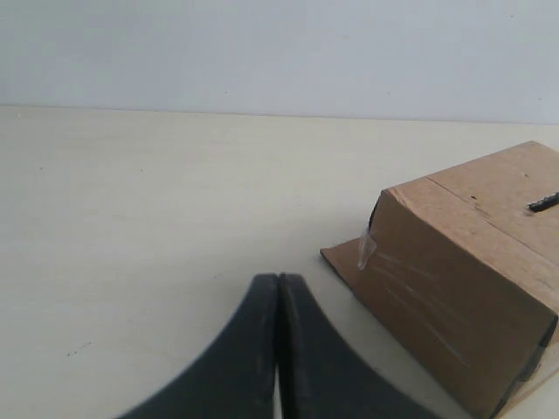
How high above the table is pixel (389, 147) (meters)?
0.000 meters
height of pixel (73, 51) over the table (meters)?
0.086 meters
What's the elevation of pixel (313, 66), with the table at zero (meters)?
0.080 meters
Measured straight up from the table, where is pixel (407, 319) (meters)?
0.026 meters
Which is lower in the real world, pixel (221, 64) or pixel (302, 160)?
pixel (302, 160)
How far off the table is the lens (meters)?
0.272 meters
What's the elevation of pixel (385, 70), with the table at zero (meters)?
0.078 meters
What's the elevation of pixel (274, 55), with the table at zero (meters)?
0.094 meters
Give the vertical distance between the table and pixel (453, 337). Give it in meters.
0.045 meters
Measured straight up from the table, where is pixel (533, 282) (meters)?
0.106 meters
